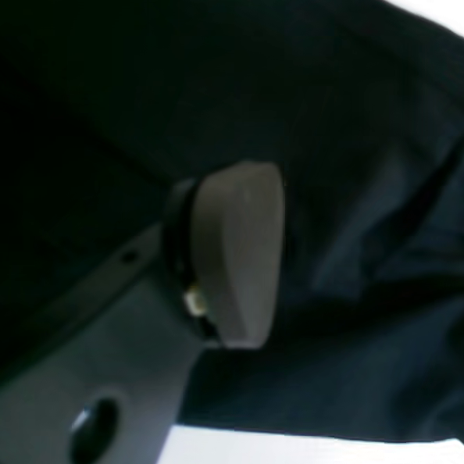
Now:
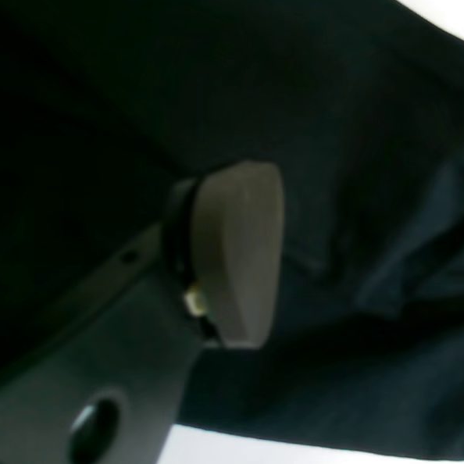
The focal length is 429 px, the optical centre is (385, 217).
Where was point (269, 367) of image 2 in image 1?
[224, 354]
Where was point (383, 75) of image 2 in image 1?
[330, 53]
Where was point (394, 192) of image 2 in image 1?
[345, 171]
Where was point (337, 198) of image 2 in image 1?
[287, 179]
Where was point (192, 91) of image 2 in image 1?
[131, 74]
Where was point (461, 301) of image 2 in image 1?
[423, 281]
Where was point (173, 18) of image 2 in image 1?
[107, 1]
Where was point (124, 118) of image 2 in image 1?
[59, 104]
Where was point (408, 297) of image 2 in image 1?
[368, 278]
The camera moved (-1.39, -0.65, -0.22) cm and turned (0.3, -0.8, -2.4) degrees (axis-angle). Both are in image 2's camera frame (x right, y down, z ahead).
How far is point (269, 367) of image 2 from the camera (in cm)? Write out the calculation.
Match in image 1: (224, 354)
Lens distortion: small
With the camera's turn undone = (224, 354) rotated by (-0.3, 0.8, 2.4) degrees = (225, 349)
Parallax in x = 225 - 269 = -44 px
Pixels from centre = 225 - 385 = -160 px
Depth = (focal length * move right - pixels from centre * move ahead) / parallax = (429 * (-1.39) - (-160) * (-0.22)) / (-44) = (-596.31 - 35.2) / (-44) = -631.51 / (-44) = 14.4 cm
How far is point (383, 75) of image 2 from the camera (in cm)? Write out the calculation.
Match in image 1: (330, 53)
Lens distortion: small
With the camera's turn undone = (330, 53) rotated by (-0.3, 0.8, 2.4) degrees = (343, 54)
Parallax in x = 343 - 383 = -40 px
Pixels from centre = 343 - 385 = -42 px
Depth = (focal length * move right - pixels from centre * move ahead) / parallax = (429 * (-1.39) - (-42) * (-0.22)) / (-40) = (-596.31 - 9.24) / (-40) = -605.55 / (-40) = 15.1 cm
